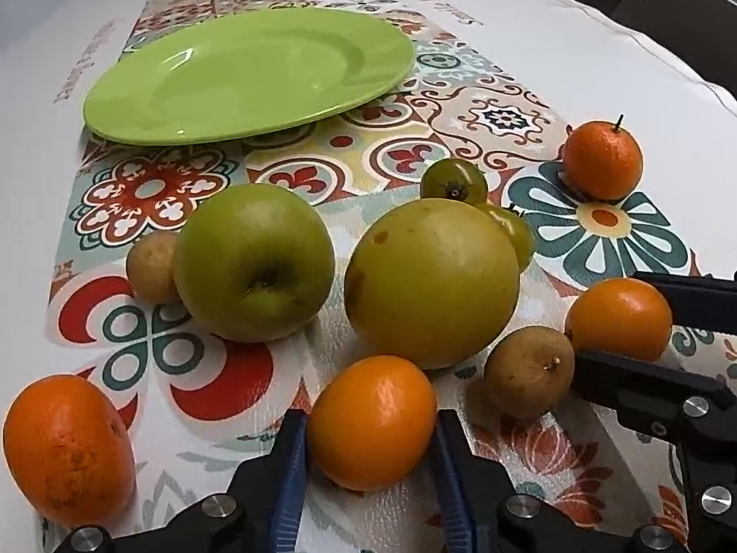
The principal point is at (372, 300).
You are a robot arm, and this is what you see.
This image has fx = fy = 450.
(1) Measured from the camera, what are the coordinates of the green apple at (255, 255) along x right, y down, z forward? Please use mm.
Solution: (-30, -14, 117)
